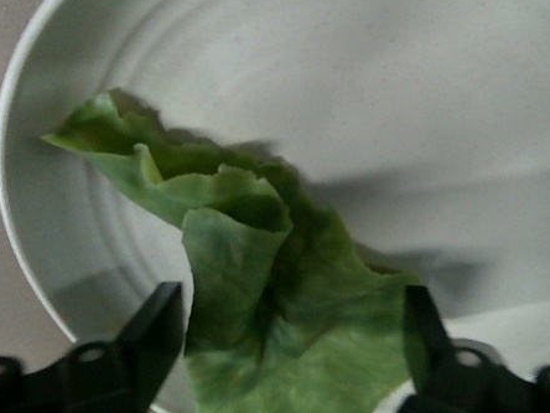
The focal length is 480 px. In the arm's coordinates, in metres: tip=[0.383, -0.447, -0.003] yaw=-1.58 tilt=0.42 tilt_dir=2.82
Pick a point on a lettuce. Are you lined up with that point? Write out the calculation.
Lettuce: pixel (296, 340)
Where the gripper would land: (293, 317)
Error right in the image ≈ 0.004 m
Error up in the image ≈ 0.006 m (measured parallel to the ground, though from here the point appears below the landing spot)
Image right, in the arm's axes = (cos(yaw), sin(yaw)) = (cos(-1.58), sin(-1.58)) = (-0.009, -1.000)
Image up, in the arm's axes = (-sin(yaw), cos(yaw)) = (1.000, -0.009)
Move = error right × image right + error up × image up = 0.004 × (-0.009, -1.000) + 0.006 × (1.000, -0.009) = (0.006, -0.004) m
Goal = tip + move = (0.383, -0.447) + (0.006, -0.004) = (0.389, -0.451) m
Length of the move = √(0.006² + (-0.004)²) = 0.007 m
Lined up (within 0.02 m)? 0.007 < 0.02, so yes
